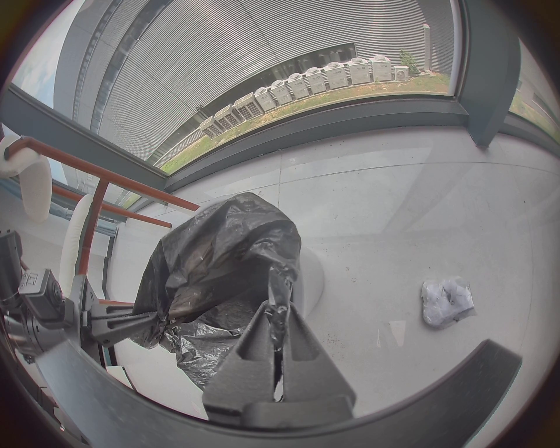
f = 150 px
| point (300, 162) distance from lens | 44.6 cm |
| depth of point (165, 158) | 65.1 cm |
| point (386, 210) distance from lens | 30.3 cm |
| depth to point (160, 189) | 76.5 cm |
| depth order point (383, 276) vs point (150, 144) - farther | point (150, 144) |
| distance from camera to point (229, 173) | 58.8 cm |
| point (160, 189) / point (150, 144) distance | 28.8 cm |
| point (229, 173)–point (165, 158) distance | 43.3 cm |
